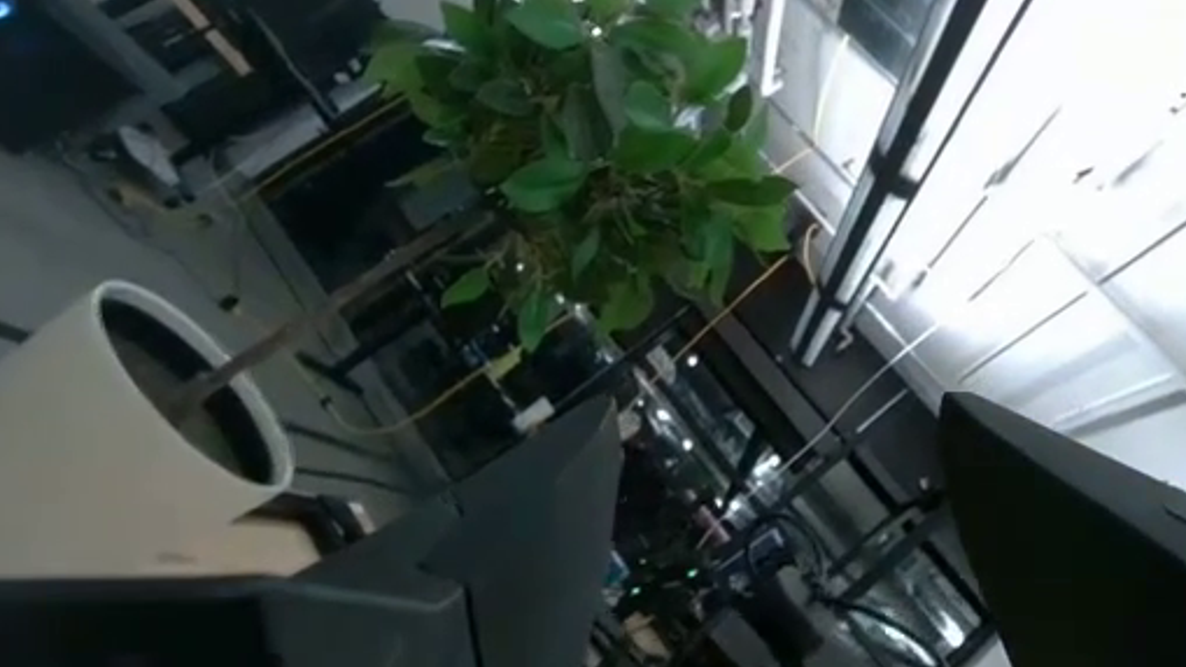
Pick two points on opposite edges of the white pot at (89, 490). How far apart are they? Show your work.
Real span ≈ 11.8 cm
Edge pixels: (21, 346), (155, 561)
Span in the image = sqrt((155 - 21)^2 + (561 - 346)^2) = 253 px
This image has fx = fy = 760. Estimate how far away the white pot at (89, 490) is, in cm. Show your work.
Distance from the camera = focal length * real span / span in the image = 760 * 11.8 / 253 = 35.4 cm
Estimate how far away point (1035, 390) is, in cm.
430.0
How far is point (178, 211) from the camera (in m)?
4.080
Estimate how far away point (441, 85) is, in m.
0.352
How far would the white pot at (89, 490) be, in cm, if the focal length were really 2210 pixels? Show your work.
Distance from the camera = focal length * real span / span in the image = 2210 * 11.8 / 253 = 103.1 cm
